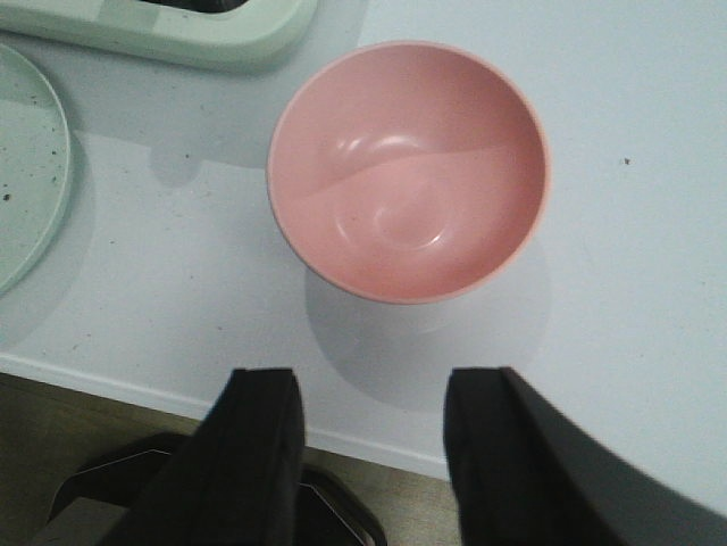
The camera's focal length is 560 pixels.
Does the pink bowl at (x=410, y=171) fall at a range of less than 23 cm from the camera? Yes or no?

No.

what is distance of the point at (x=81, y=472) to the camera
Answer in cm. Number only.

91.4

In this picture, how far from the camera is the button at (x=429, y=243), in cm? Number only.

No button in view.

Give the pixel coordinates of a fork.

Not visible.

